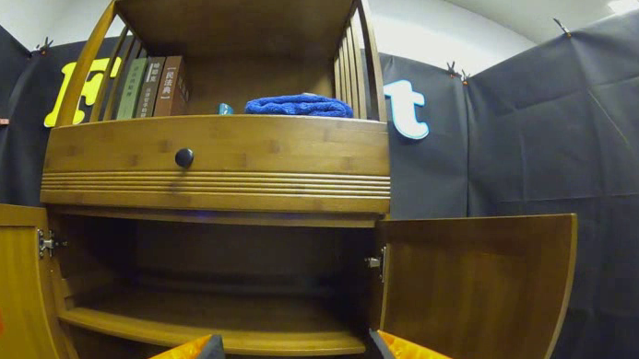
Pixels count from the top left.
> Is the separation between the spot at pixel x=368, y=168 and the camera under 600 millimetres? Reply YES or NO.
YES
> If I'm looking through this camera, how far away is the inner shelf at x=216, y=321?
~18.2 inches
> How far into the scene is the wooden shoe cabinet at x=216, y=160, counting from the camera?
~14.5 inches
